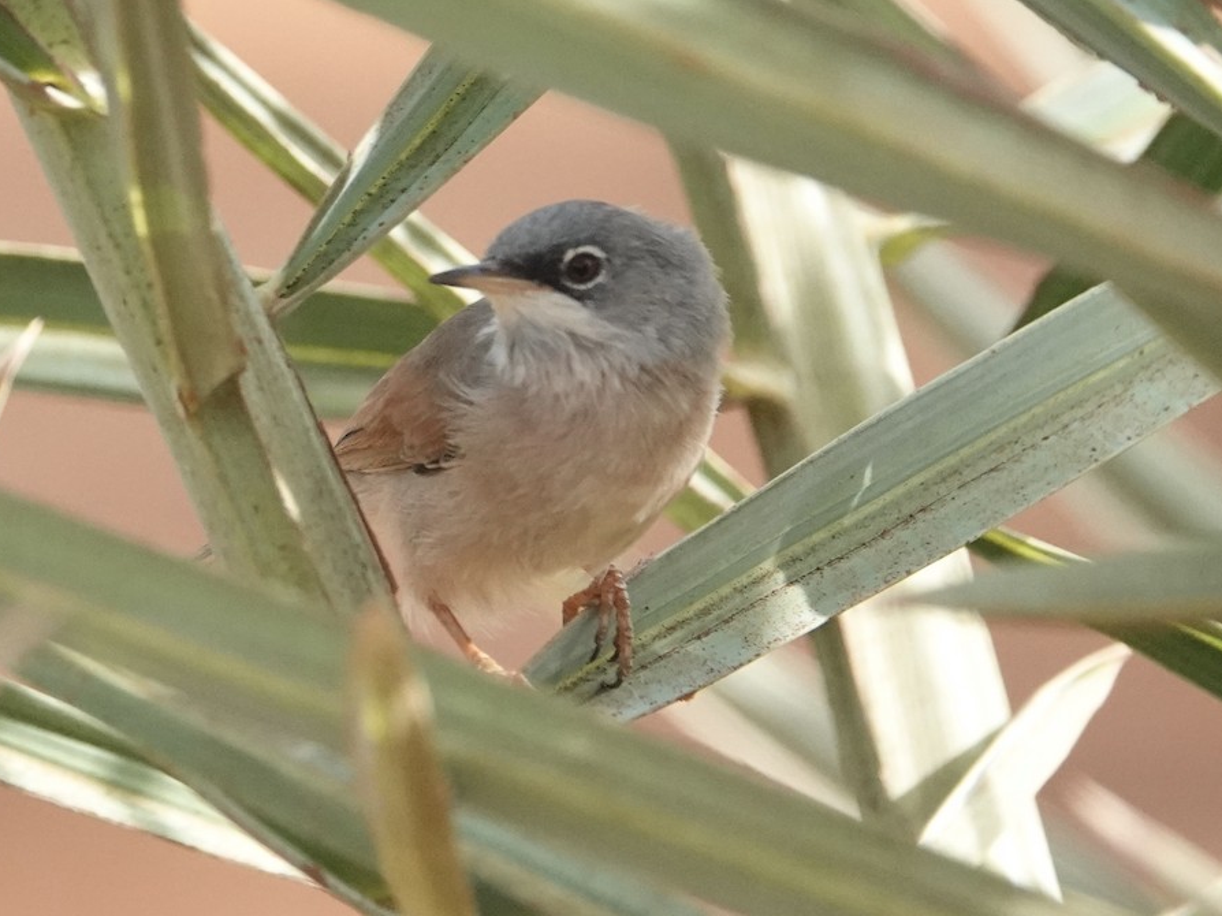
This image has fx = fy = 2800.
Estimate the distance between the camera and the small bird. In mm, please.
327 millimeters.

